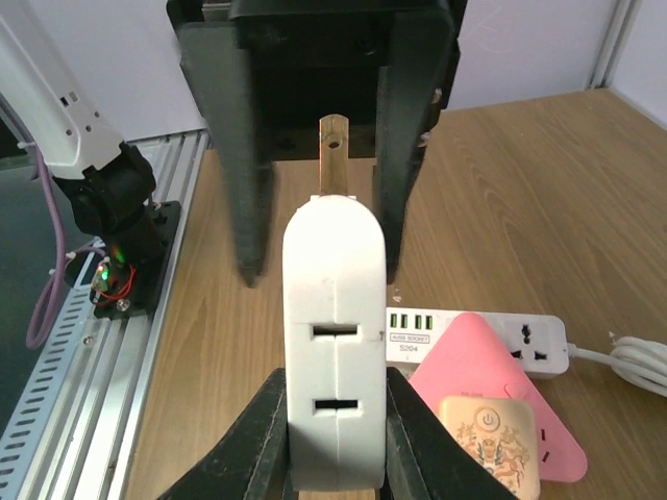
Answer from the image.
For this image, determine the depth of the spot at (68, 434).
369 mm
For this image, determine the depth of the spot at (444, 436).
63 mm
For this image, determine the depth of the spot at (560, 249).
454 mm
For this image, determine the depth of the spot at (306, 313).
66 mm
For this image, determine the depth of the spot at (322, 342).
66 mm
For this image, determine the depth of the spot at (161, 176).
663 mm
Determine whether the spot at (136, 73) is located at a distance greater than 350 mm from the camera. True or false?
true
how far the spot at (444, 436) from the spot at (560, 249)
457 mm
